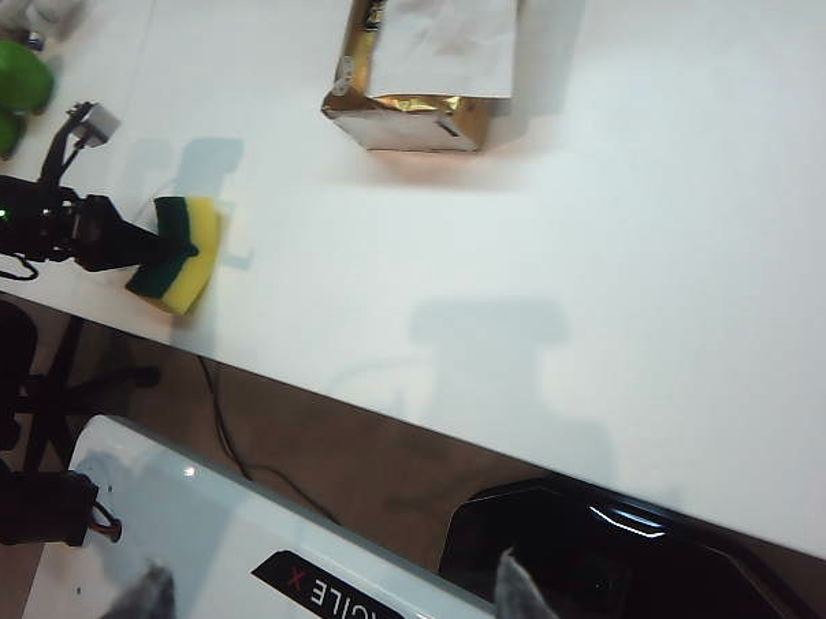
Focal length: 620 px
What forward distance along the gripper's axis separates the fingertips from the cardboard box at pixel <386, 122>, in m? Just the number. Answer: 0.33
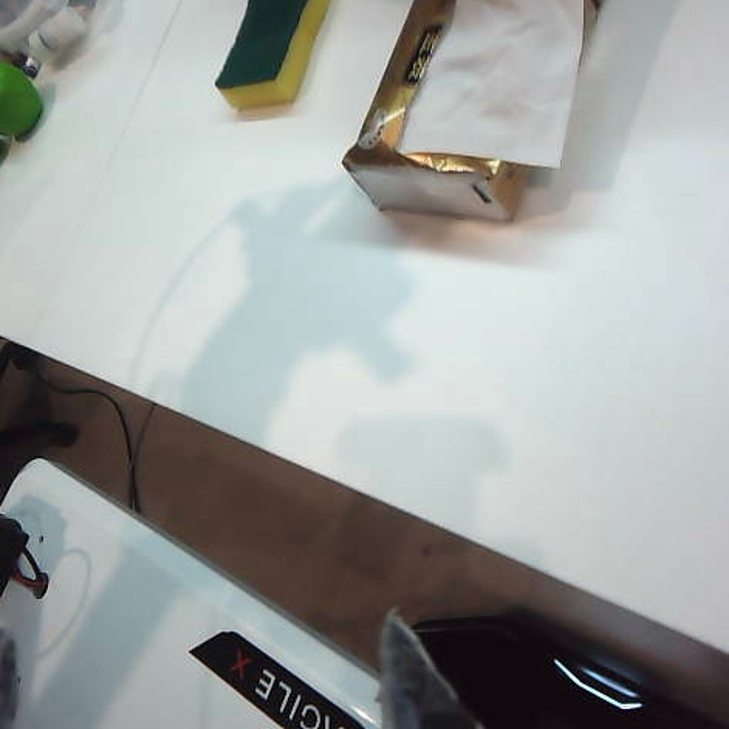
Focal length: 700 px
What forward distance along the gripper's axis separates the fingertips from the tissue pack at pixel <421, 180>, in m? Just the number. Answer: 0.34
